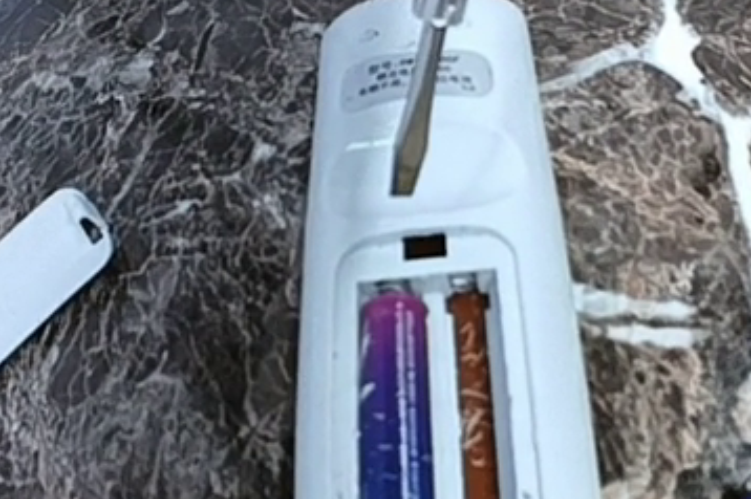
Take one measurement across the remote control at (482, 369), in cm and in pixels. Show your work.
Physical size ~ 4.3 cm
Opposite edges: (298, 374), (583, 367)
Size in the image = sqrt((583 - 298)**2 + (374 - 367)**2) = 285 px
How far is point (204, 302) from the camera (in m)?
0.13
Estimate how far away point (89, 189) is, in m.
0.15
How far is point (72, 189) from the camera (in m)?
0.15
